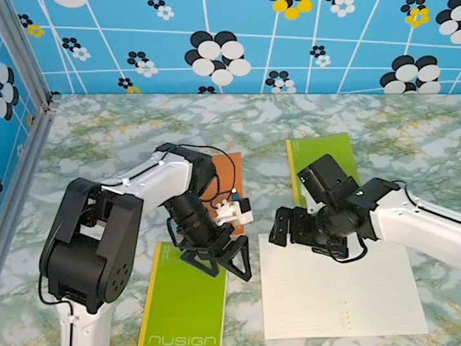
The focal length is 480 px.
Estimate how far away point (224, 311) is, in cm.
87.5
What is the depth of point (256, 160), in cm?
110.8
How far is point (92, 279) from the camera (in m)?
0.534
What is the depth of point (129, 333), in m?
0.863
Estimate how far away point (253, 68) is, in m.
1.210
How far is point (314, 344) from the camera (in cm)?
84.6
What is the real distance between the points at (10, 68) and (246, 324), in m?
0.788
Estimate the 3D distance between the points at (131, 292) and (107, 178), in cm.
27.9
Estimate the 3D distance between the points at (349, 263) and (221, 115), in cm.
56.5
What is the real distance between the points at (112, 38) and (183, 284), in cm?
60.2
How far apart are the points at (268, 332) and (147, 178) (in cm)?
40.7
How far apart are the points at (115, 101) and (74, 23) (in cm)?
22.3
